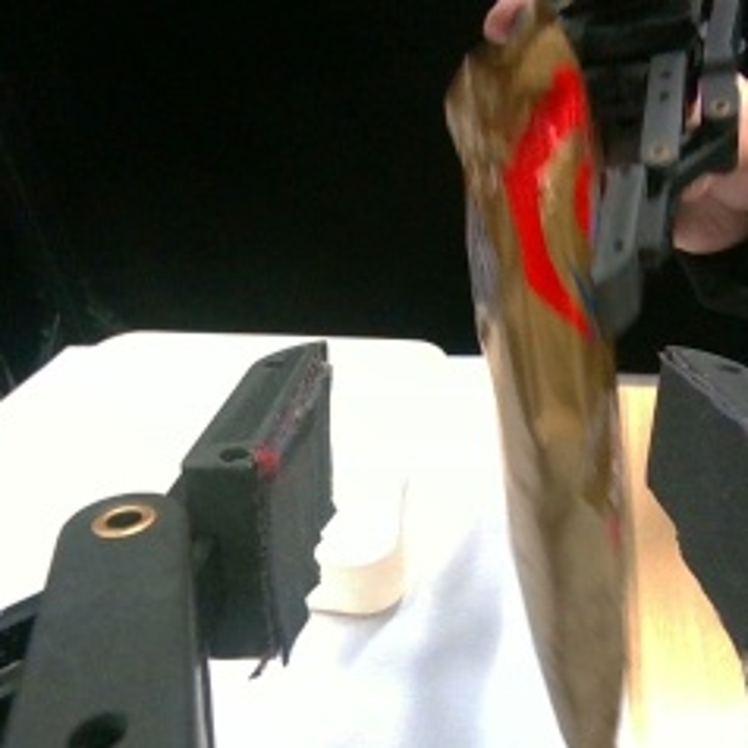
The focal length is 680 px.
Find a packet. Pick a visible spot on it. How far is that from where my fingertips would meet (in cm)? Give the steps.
Where the fingertips would meet: pixel (492, 416), depth ≈ 11.2 cm
Packet: pixel (561, 573), depth ≈ 14.7 cm
Ahead = object depth − fingertip depth = 14.7 − 11.2 = 3.5 cm
Right of the fingertips ≈ 1.8 cm
Down from the fingertips ≈ 3.6 cm
Distance = √(ahead² + right² + down²) = √(3.5² + 1.8² + 3.6²) = 5.3 cm
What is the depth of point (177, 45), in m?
1.021
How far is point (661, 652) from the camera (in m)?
0.345
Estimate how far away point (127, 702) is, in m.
0.047
